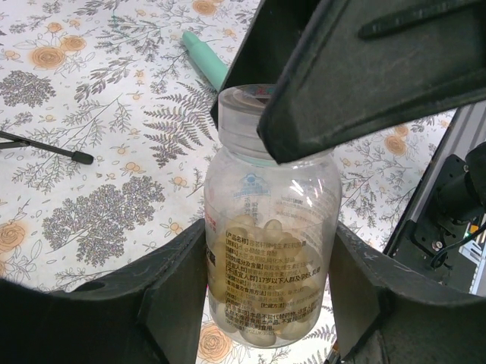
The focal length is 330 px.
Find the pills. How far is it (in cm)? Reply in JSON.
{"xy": [269, 318], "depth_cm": 11.4}
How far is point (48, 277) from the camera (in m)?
0.329
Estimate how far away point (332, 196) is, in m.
0.107
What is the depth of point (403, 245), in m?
0.454
